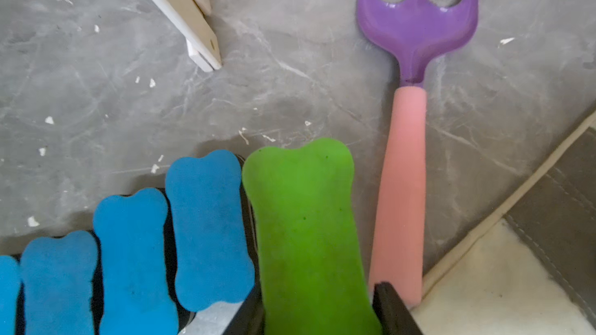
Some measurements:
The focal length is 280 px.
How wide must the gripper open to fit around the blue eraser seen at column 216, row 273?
about 3.6 cm
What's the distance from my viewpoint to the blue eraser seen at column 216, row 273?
about 13.8 cm
